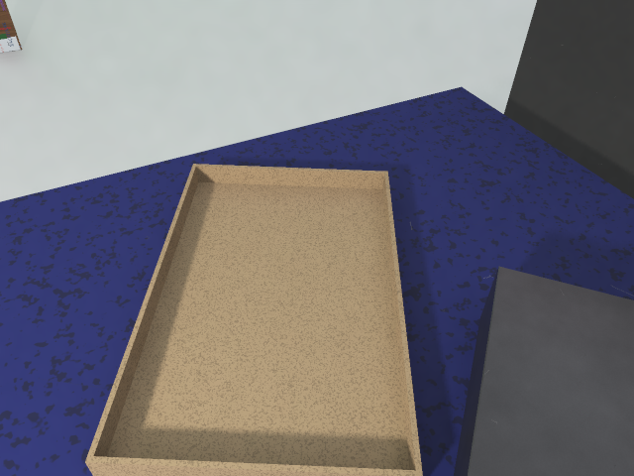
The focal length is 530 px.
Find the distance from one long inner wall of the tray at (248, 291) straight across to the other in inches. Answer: 7.6 inches.
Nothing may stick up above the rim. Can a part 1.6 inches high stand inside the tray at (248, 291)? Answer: No.
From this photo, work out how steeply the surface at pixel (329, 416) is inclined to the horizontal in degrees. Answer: 0 deg.
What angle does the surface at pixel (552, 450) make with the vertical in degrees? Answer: 90 deg.
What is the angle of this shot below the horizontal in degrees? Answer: 42 deg.
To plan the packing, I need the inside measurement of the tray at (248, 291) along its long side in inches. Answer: 12.0 inches.
